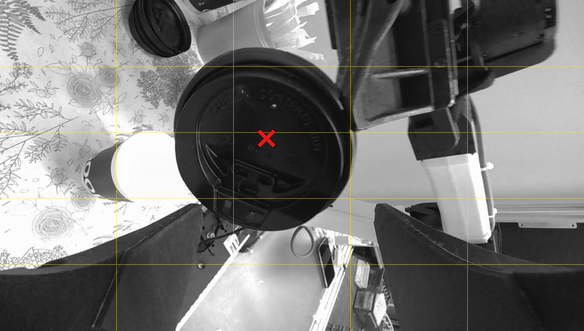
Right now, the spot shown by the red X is 1.5 inches from the gripper tips.
